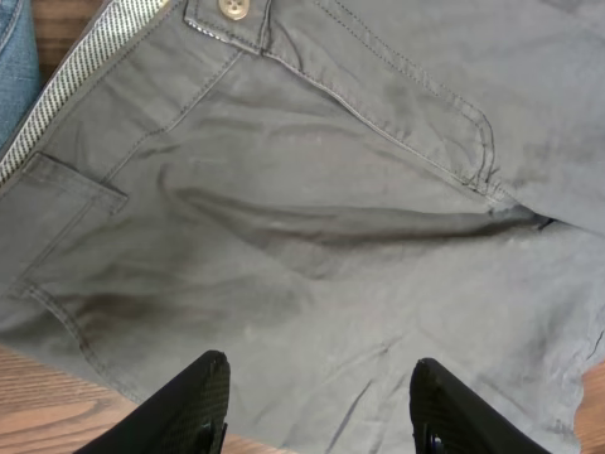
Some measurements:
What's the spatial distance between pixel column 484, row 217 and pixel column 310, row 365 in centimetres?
17.1 cm
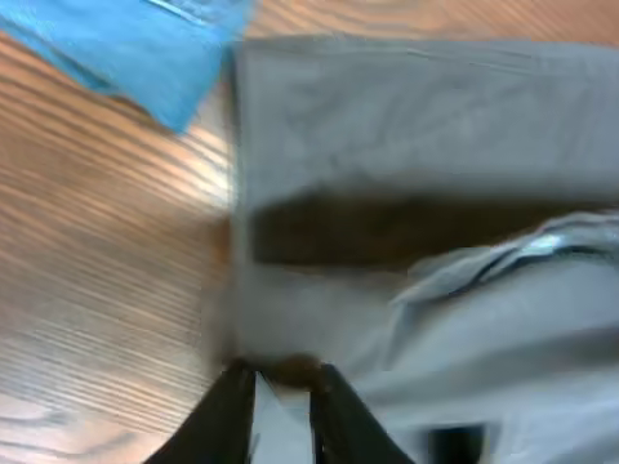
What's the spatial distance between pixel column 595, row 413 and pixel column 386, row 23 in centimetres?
27.6 cm
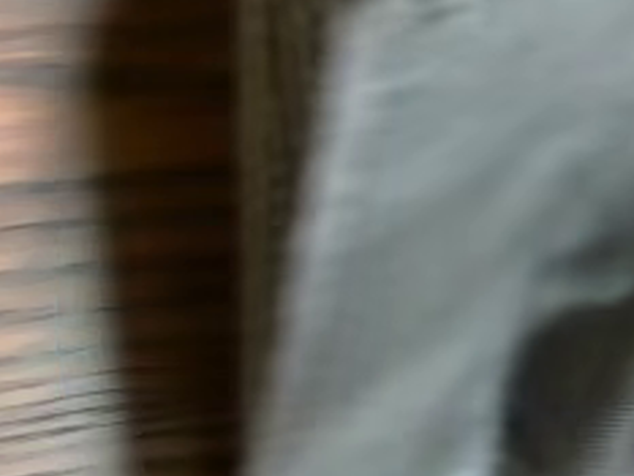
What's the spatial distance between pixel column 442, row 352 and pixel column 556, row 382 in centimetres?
1.8 cm
